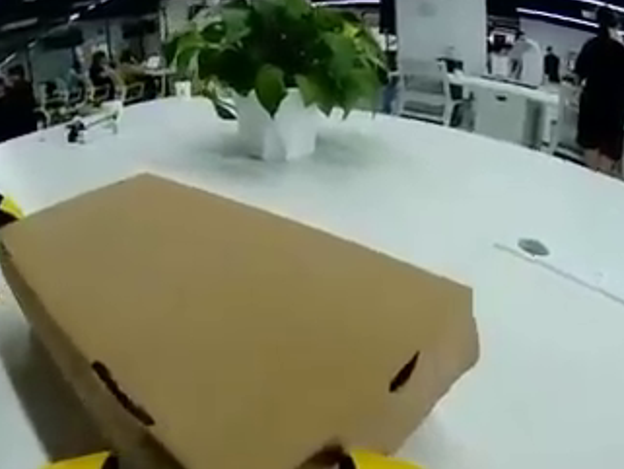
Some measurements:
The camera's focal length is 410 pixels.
Query: Does the camera see point (500, 324) at a greater distance than point (162, 431)?
Result: yes
Query: How much more distant than point (228, 111) is point (368, 12) (metres)? Leave out the unit.
Result: 4.736
Query: Quick sanity check: point (339, 436) more than 0.16 m out from the camera?
Result: no
